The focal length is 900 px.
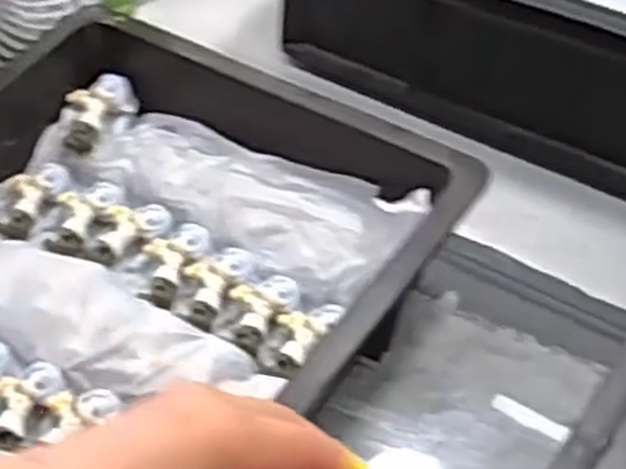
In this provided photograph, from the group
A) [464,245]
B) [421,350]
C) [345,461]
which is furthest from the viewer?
[464,245]

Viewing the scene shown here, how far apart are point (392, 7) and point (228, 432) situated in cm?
45.3

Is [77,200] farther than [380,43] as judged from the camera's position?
No

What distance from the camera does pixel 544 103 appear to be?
26.69 inches

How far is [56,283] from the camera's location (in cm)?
53.7

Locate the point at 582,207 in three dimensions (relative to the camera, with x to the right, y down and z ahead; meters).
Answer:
(0.179, -0.016, 0.660)

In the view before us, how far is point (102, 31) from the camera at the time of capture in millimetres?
631

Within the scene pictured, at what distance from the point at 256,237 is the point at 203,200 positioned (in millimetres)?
47

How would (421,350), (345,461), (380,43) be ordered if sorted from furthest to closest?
(380,43)
(421,350)
(345,461)

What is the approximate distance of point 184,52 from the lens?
0.638 m

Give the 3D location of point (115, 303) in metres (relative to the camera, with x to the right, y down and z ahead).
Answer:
(-0.117, 0.040, 0.529)

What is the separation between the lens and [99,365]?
0.505 metres

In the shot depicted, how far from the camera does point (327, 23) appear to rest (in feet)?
2.304

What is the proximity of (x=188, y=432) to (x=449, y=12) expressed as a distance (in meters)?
0.451

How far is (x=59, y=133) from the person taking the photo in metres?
0.620

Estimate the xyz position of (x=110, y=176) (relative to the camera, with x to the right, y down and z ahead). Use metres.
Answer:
(-0.138, -0.040, 0.612)

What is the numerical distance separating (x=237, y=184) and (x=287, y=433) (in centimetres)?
30.7

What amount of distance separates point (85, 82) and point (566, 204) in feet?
1.122

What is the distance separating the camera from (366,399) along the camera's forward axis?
0.534 metres

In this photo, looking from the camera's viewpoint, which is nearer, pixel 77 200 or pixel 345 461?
pixel 345 461

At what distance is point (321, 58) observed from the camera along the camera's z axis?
2.371 feet

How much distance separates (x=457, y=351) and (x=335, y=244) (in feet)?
0.322

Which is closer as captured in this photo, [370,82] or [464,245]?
[464,245]
